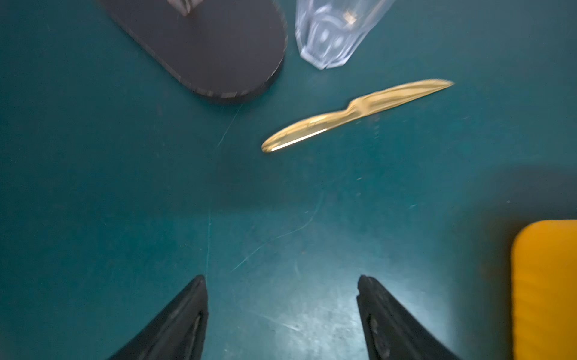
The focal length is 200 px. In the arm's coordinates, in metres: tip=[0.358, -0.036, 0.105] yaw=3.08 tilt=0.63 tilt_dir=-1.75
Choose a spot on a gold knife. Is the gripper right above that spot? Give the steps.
Gold knife: pixel (377, 101)
Going straight down, the gripper lands at: (277, 251)
Offset right in the image ~ 0.104 m
Offset up in the image ~ 0.142 m
Image right, in the arm's axes = (cos(yaw), sin(yaw)) = (cos(3.08), sin(3.08)) = (-0.998, 0.062)
Image up, in the arm's axes = (-sin(yaw), cos(yaw)) = (-0.062, -0.998)
Move = offset right * image right + offset up * image up = 0.104 * (-0.998, 0.062) + 0.142 * (-0.062, -0.998) = (-0.113, -0.135) m
Target = tip + move = (0.358, -0.036) + (-0.113, -0.135) = (0.245, -0.171) m
Length of the move = sqrt((-0.113)**2 + (-0.135)**2) = 0.176 m
Lined up (within 0.02 m)? 0.176 >= 0.02, so no
